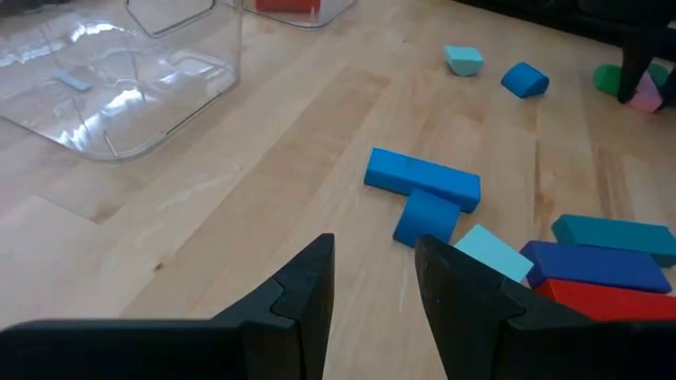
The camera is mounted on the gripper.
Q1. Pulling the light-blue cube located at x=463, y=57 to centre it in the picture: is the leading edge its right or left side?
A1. left

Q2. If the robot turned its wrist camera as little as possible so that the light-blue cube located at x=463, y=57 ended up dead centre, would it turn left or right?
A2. right

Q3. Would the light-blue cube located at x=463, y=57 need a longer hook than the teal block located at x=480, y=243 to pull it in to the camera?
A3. yes

